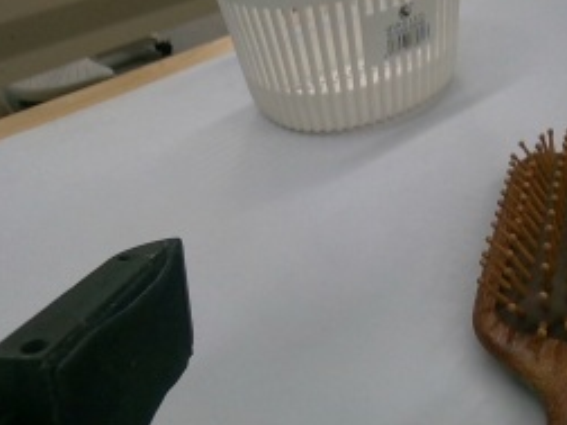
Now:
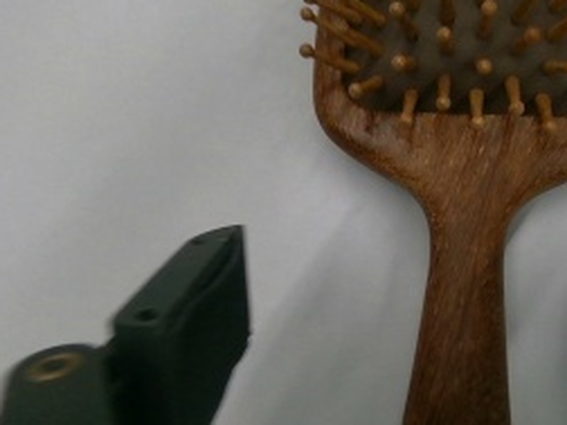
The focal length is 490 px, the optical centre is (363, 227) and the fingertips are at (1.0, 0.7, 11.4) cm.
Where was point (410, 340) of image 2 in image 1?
out of view
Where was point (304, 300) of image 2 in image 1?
out of view
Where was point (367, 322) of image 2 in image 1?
out of view
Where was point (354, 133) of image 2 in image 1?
[499, 341]
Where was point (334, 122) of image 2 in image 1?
[486, 330]
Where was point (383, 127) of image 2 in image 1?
[520, 341]
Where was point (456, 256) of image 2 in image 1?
out of view
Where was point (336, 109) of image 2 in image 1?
[489, 322]
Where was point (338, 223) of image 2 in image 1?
[471, 406]
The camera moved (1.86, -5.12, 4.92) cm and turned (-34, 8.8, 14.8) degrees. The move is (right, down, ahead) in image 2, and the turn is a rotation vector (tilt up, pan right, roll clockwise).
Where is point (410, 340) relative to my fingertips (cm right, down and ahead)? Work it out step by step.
In image 1: out of view, so can't triangulate
Estimated depth ~ 12.4 cm
Right of the camera = (x - centre x) * depth / focal length = (410 - 363) * 12.4 / 490 = 1.2 cm
Down from the camera = (y - centre y) * depth / focal length = (340 - 227) * 12.4 / 490 = 2.9 cm
Offset = (right, down, depth) - fingertips = (1.2, 2.9, 12.4) - (1.0, 0.7, 11.4) = (0.2, 2.2, 1.0) cm
If I closed now, would that point be between the fingertips? no
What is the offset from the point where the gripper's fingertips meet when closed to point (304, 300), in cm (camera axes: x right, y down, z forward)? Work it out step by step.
In image 1: out of view, so can't triangulate
Estimated depth ~ 12.9 cm
Right of the camera = (x - centre x) * depth / focal length = (304 - 363) * 12.9 / 490 = -1.6 cm
Down from the camera = (y - centre y) * depth / focal length = (300 - 227) * 12.9 / 490 = 1.9 cm
Offset = (right, down, depth) - fingertips = (-1.6, 1.9, 12.9) - (1.0, 0.7, 11.4) = (-2.6, 1.2, 1.5) cm
If I closed now, would that point be between the fingertips? maybe
